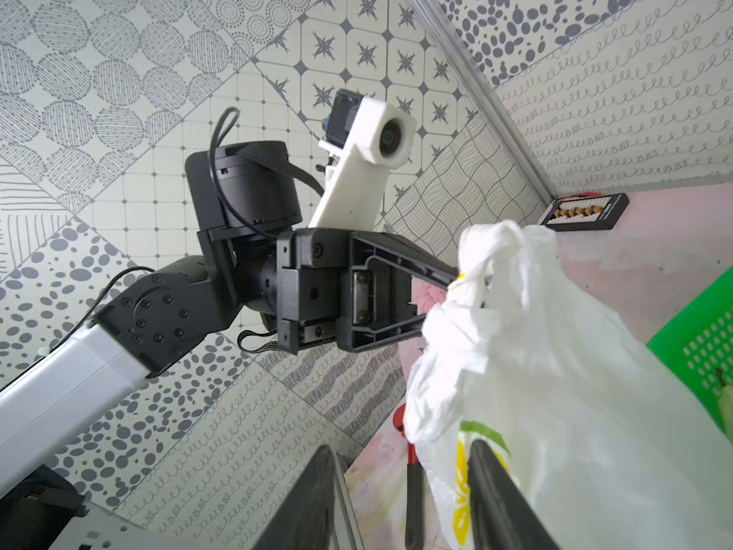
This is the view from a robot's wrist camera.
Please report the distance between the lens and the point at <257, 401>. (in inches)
around 24.9 inches

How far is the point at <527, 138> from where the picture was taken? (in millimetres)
around 682 millimetres

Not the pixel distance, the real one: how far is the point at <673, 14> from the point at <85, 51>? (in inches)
around 31.2 inches

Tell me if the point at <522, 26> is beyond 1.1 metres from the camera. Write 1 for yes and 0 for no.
0

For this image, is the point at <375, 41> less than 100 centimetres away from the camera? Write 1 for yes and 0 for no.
1

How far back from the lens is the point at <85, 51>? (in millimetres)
around 508 millimetres

